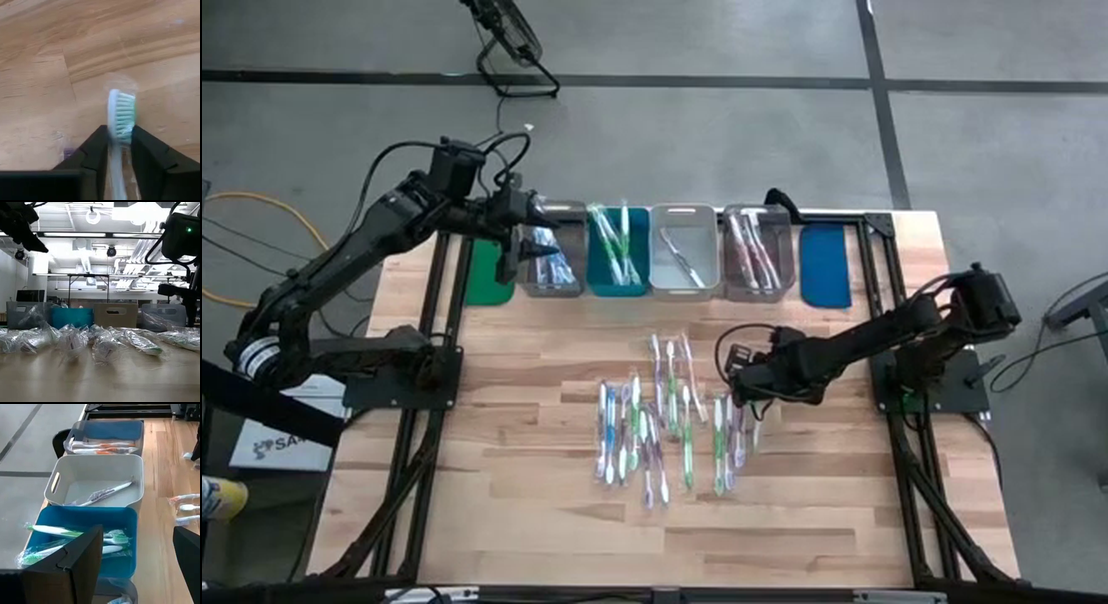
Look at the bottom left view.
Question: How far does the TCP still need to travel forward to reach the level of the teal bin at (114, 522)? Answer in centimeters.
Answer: 23.1 cm

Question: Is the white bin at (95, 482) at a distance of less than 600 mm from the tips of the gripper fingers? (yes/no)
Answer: Yes

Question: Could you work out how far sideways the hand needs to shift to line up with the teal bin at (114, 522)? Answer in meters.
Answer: Left by 0.031 m

